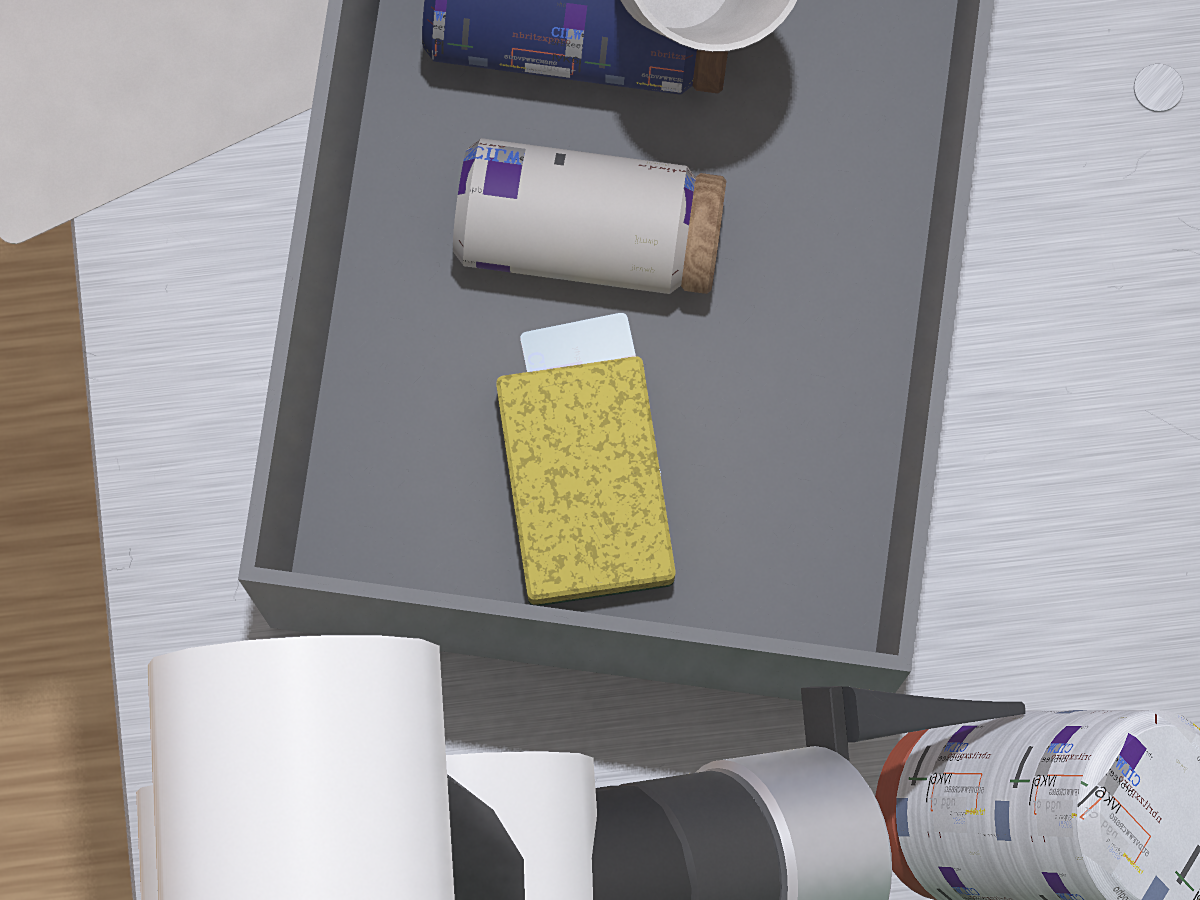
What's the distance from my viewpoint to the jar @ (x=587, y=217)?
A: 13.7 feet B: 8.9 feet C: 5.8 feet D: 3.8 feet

C: 5.8 feet

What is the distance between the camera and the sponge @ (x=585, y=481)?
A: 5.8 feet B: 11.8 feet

A: 5.8 feet

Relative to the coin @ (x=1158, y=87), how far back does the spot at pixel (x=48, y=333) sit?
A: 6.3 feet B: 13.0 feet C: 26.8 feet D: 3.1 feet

D: 3.1 feet

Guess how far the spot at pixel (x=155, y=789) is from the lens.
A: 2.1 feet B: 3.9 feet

B: 3.9 feet

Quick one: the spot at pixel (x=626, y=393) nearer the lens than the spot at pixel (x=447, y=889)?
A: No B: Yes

A: No

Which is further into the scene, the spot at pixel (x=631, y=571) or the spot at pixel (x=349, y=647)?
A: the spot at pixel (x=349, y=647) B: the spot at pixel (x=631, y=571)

B: the spot at pixel (x=631, y=571)

